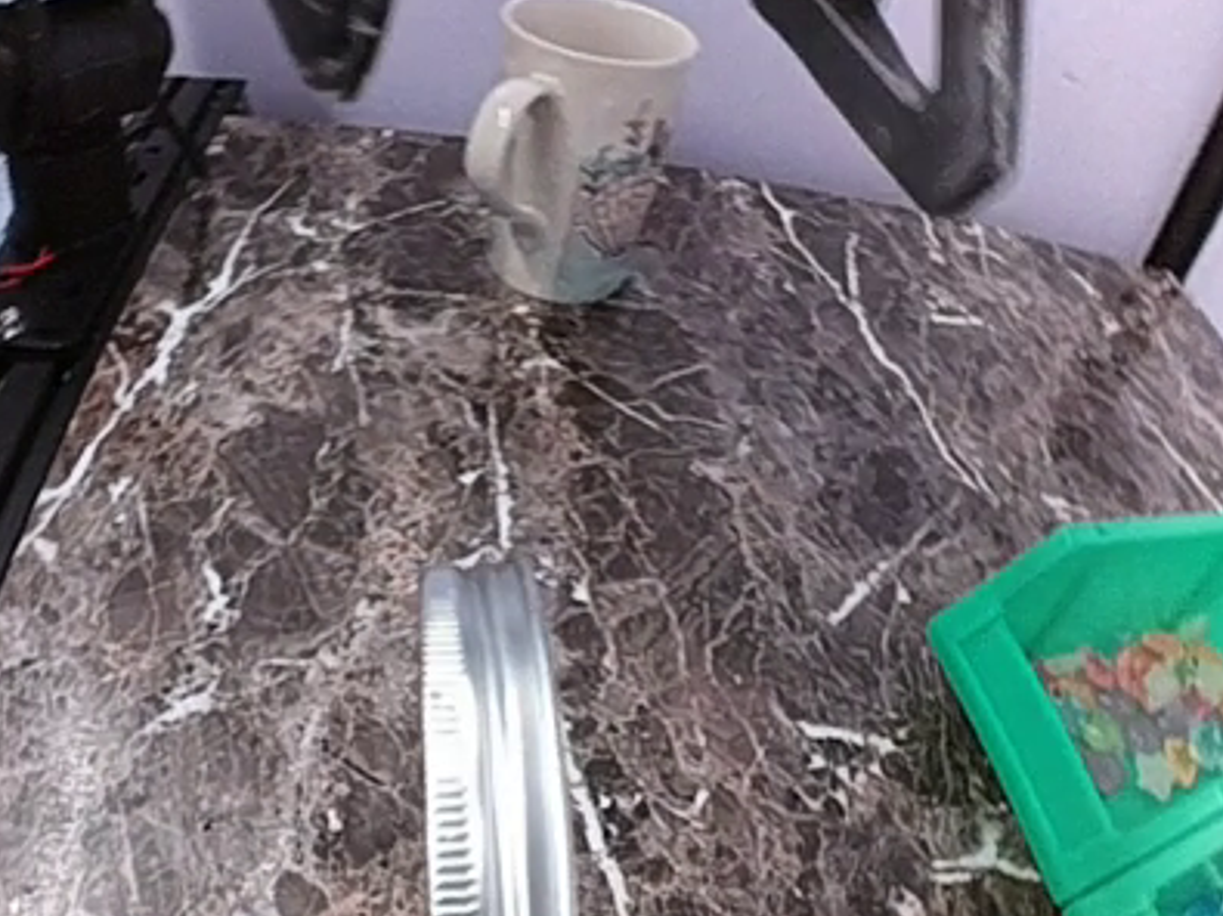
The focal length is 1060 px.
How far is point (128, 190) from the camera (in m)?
0.502
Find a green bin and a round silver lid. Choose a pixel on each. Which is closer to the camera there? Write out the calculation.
Green bin: at (1097, 586), depth ≈ 36.8 cm
Round silver lid: at (500, 799), depth ≈ 9.1 cm
Comparison: 9.1 < 36.8
Closer: round silver lid
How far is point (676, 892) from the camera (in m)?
0.323
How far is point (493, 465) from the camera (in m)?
0.444
